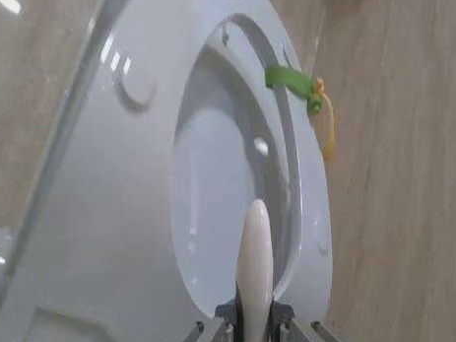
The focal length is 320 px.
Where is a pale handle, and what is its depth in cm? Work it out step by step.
Position in the image: (255, 269)
Endpoints: (236, 274), (273, 274)
Span in the image = 273 - 236 = 37 px
True span ≈ 2.2 cm
Depth = focal length × true span / span in the image = 320 × 2.2 / 37 = 19.0 cm
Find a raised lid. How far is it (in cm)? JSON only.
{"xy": [111, 211], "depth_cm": 27.6}
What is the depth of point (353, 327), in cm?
75.8
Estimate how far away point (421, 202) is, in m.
0.73
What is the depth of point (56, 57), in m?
0.59
